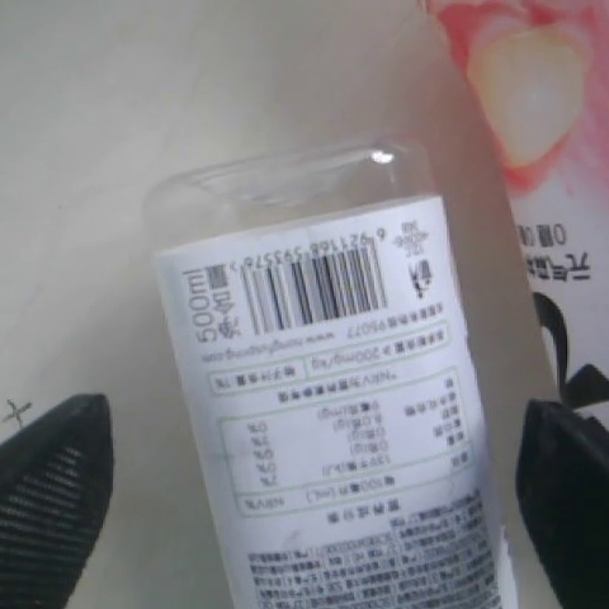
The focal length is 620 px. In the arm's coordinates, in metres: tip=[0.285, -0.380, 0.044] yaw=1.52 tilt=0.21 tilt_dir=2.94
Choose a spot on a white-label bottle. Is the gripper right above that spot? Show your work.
White-label bottle: at (345, 420)
Spot straight below the gripper: (326, 442)
Offset right in the image ≈ 0.004 m
Offset up in the image ≈ 0.005 m
Image right, in the arm's axes = (cos(yaw), sin(yaw)) = (cos(1.52), sin(1.52)) = (0.051, 0.999)
Image up, in the arm's axes = (-sin(yaw), cos(yaw)) = (-0.999, 0.051)
Move = offset right × image right + offset up × image up = 0.004 × (0.051, 0.999) + 0.005 × (-0.999, 0.051) = (-0.005, 0.004) m
New position = tip + move = (0.285, -0.380) + (-0.005, 0.004) = (0.280, -0.376) m
Distance to move = √((-0.005)² + 0.004²) = 0.006 m
Lined up (within 0.02 m)? 0.006 < 0.02, so yes
